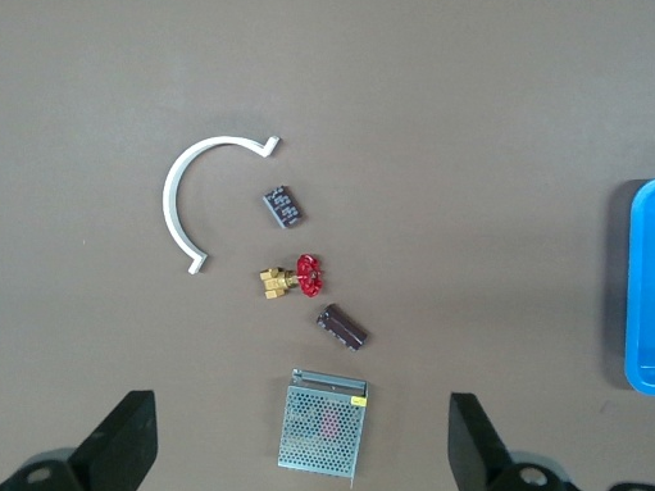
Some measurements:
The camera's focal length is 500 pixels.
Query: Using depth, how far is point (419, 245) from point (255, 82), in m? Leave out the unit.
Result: 0.287
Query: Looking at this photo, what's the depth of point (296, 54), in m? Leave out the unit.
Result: 0.600
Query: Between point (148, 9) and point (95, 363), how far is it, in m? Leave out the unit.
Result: 0.465
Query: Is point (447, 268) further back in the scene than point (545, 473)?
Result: Yep.
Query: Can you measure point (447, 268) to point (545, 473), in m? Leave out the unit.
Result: 0.531
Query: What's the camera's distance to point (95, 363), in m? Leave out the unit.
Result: 0.675
